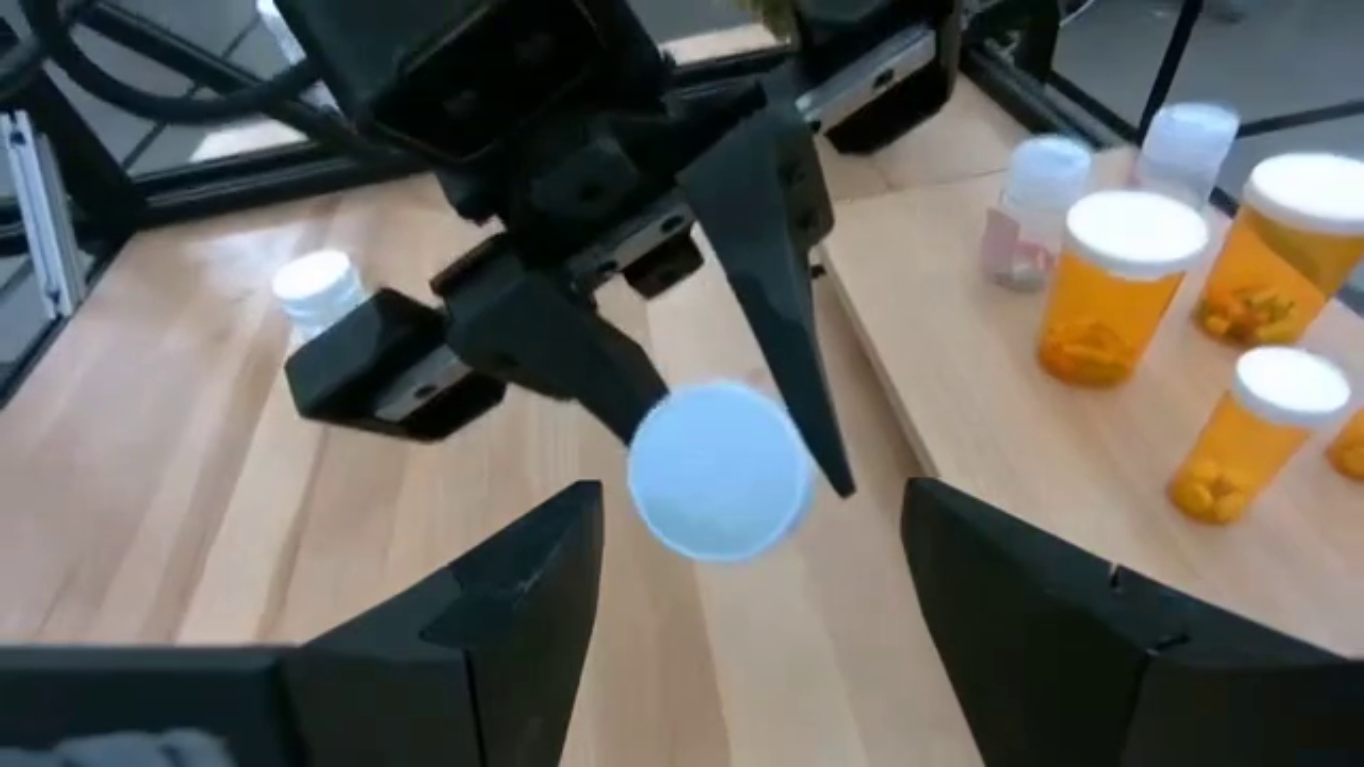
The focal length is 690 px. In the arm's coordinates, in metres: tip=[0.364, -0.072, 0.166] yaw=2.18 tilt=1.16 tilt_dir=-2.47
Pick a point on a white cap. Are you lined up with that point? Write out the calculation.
White cap: pixel (717, 465)
Where the gripper would land, going straight down: (751, 502)
Error right in the picture ≈ -0.004 m
Error up in the picture ≈ -0.001 m
Picture right, in the arm's axes = (cos(yaw), sin(yaw)) = (cos(2.18), sin(2.18)) = (-0.572, 0.820)
Picture up, in the arm's axes = (-sin(yaw), cos(yaw)) = (-0.820, -0.572)
Move = error right × picture right + error up × picture up = -0.004 × (-0.572, 0.820) + (-0.001) × (-0.820, -0.572) = (0.003, -0.003) m
Goal = tip + move = (0.364, -0.072) + (0.003, -0.003) = (0.367, -0.075) m
Length of the move = √(0.003² + (-0.003)²) = 0.004 m
Lined up (within 0.02 m)? 0.004 < 0.02, so yes
